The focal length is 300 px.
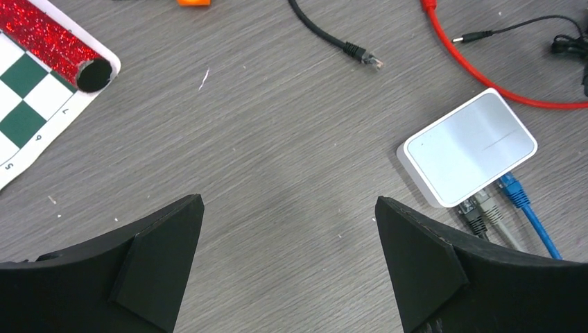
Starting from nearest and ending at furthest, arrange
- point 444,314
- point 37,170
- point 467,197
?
point 444,314
point 467,197
point 37,170

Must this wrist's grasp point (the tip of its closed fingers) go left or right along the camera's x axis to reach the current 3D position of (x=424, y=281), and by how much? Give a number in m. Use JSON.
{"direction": "right", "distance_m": 0.045}

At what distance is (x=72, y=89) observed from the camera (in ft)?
0.99

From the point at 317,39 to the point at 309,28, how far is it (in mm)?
14

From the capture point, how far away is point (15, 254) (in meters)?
0.28

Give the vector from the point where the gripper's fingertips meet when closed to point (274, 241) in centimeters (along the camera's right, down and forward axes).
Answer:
(-1.4, 4.9, 12.3)

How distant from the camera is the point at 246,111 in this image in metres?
0.29

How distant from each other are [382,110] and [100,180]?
280 millimetres

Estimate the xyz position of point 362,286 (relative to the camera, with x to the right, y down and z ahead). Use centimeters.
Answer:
(6.1, 10.5, 26.4)

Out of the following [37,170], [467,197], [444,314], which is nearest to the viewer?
[444,314]

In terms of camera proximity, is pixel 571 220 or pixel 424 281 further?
pixel 571 220

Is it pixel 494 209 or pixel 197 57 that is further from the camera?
pixel 197 57

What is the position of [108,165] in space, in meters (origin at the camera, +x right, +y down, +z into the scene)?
(-0.180, -0.001, 0.289)

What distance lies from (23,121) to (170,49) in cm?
16.2

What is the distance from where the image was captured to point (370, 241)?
0.885 feet

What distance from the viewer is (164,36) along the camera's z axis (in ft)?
1.02

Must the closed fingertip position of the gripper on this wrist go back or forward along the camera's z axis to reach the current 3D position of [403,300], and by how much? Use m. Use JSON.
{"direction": "back", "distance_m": 0.034}

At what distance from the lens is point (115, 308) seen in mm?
78

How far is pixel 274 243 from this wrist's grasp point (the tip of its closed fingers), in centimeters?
13.4

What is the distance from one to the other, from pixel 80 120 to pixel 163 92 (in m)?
0.09

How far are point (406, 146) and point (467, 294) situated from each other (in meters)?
0.20

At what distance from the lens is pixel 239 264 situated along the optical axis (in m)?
0.27

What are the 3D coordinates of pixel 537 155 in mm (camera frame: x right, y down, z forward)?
(230, -11, 279)

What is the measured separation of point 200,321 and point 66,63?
0.26m

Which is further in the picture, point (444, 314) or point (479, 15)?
point (479, 15)

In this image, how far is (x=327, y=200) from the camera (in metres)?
0.28

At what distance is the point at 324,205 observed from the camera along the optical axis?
0.908 ft
